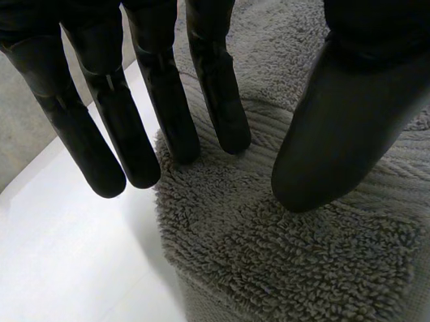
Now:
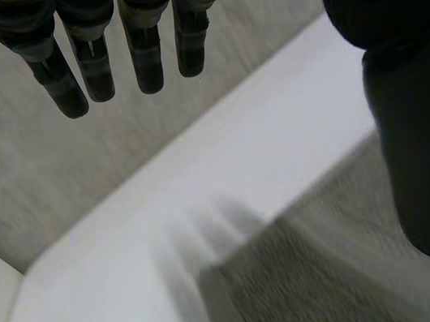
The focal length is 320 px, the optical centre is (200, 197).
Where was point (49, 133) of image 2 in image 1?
[1, 64]
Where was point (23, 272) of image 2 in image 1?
out of view
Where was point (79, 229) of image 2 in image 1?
[42, 155]
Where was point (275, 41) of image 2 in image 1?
out of view
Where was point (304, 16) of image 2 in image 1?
out of view
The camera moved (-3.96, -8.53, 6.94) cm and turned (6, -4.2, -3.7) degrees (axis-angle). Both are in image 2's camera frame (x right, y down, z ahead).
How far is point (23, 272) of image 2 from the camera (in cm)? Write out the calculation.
In image 1: out of view, so can't triangulate
Estimated depth ~ 56.3 cm
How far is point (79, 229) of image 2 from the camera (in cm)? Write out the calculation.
In image 1: (42, 155)
Lens distortion: small
Corrected for the turn = (42, 155) rotated by (-6, 4.2, 3.7) degrees = (73, 181)
Disparity in y = 181 - 229 = -48 px
Pixels from centre = 181 - 197 = -16 px
Depth = (focal length * move down - pixels from centre * move ahead) / disparity = (320 * (-8.53) - (-16) * 6.94) / (-48) = (-2729.6 - (-111.04)) / (-48) = -2618.56 / (-48) = 54.6 cm
